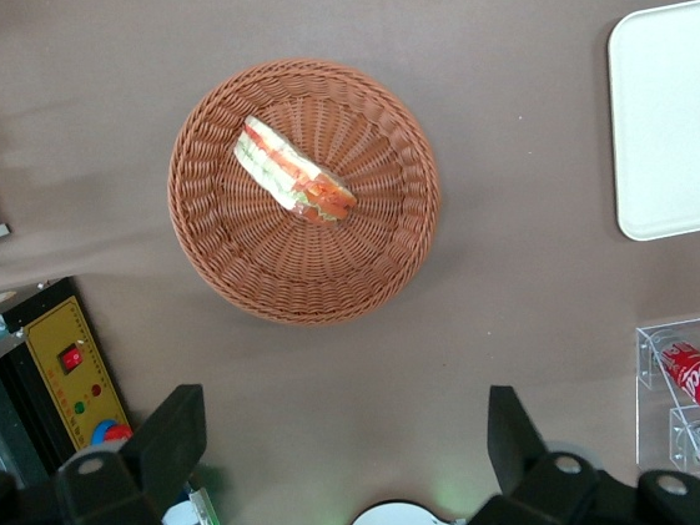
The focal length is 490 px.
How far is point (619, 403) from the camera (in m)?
0.668
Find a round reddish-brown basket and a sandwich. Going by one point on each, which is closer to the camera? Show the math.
Round reddish-brown basket: pixel (222, 245), depth ≈ 56.9 cm
Sandwich: pixel (293, 171), depth ≈ 45.7 cm
Compare the depths: 45.7 < 56.9
Closer to the camera: sandwich
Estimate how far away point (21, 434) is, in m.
0.480
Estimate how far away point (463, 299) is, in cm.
62.0
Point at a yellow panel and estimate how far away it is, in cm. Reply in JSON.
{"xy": [65, 363], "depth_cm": 54.9}
